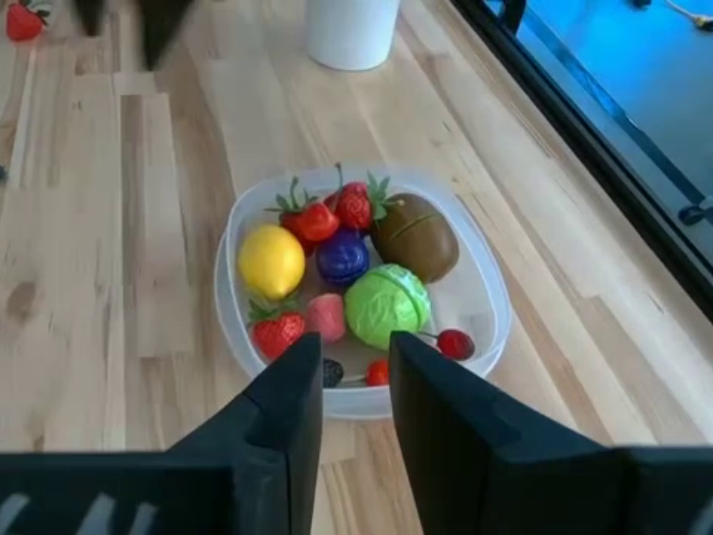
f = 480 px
Input: Could you estimate how far the small dark berry located at (334, 369) is from the camera?
(a) 14 centimeters
(b) 30 centimeters
Output: (b)
Input: how wide would u say the purple fruit located at (342, 251) is
(a) 10 centimeters
(b) 6 centimeters
(c) 4 centimeters
Output: (c)
Input: Does the lemon have a width larger than 9 centimeters?
(a) Yes
(b) No
Output: (b)
